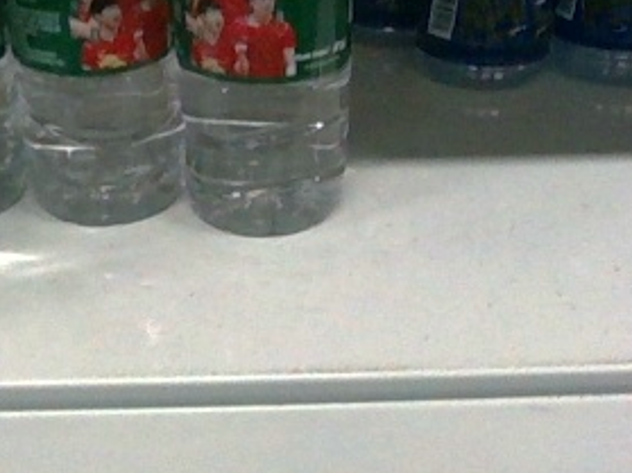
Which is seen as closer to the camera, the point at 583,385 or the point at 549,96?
the point at 583,385

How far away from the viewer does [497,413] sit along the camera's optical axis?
0.914 ft

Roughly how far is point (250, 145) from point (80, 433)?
0.114m

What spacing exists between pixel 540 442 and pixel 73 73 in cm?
19.3

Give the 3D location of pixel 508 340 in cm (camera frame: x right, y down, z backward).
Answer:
(6.1, 3.3, -29.4)

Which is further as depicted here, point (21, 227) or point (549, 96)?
point (549, 96)

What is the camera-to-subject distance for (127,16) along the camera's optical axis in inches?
11.82

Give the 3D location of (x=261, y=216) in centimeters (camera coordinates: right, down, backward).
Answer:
(-2.0, -0.8, -33.6)

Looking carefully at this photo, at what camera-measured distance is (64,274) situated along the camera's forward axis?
0.317 metres

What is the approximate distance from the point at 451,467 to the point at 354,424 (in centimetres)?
3.4

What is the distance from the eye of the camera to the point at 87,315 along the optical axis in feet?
0.979

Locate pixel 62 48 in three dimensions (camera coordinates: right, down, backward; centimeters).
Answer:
(-8.6, -6.4, -30.0)

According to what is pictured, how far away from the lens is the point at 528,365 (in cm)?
28.3

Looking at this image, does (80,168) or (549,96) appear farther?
(549,96)

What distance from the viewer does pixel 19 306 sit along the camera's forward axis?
0.301 metres

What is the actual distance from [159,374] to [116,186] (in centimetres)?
9.1

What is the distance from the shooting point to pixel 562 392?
28.5 cm

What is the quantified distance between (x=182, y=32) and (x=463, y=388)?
0.490 ft

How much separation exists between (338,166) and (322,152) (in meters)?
0.015

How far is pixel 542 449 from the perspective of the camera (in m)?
0.284

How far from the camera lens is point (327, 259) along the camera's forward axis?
1.077 ft
